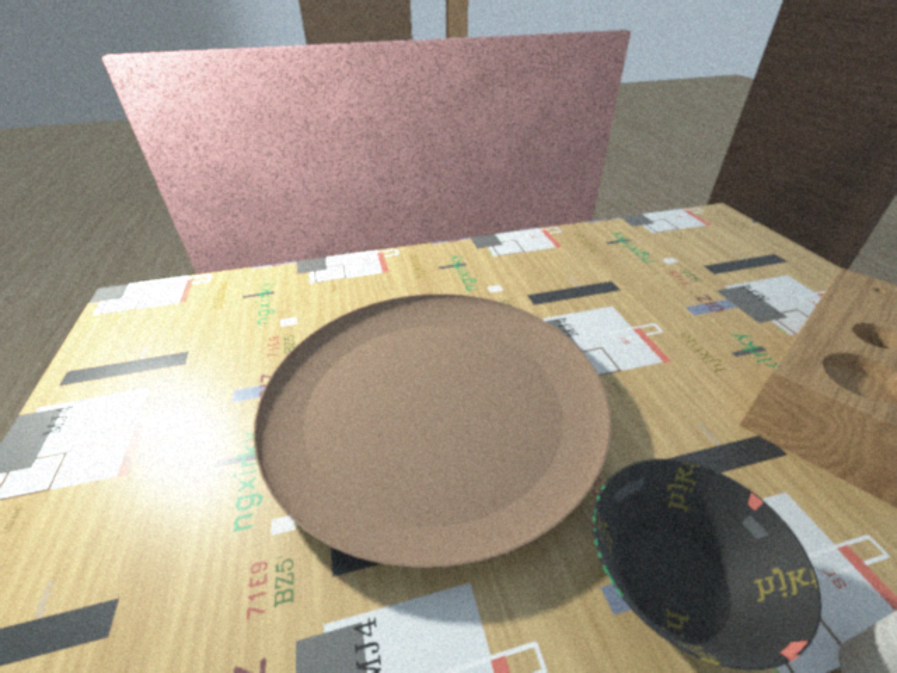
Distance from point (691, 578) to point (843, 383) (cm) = 15.2
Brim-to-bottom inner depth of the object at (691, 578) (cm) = 3.4
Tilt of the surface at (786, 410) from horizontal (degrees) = 90
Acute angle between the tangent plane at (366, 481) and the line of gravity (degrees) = 90
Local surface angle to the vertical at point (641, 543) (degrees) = 89
